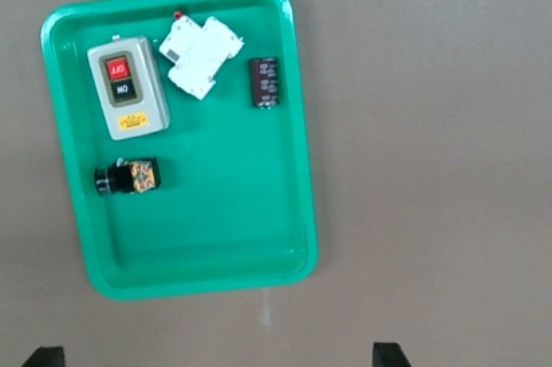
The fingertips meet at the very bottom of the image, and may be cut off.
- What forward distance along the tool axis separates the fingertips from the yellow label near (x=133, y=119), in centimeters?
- I'd say 37.3 centimeters.
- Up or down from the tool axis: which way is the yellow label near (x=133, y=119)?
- In the gripper frame, the vertical direction toward the yellow label near (x=133, y=119) is up.
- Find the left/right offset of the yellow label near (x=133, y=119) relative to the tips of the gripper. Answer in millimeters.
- 114 millimeters to the left to line up with the yellow label near (x=133, y=119).
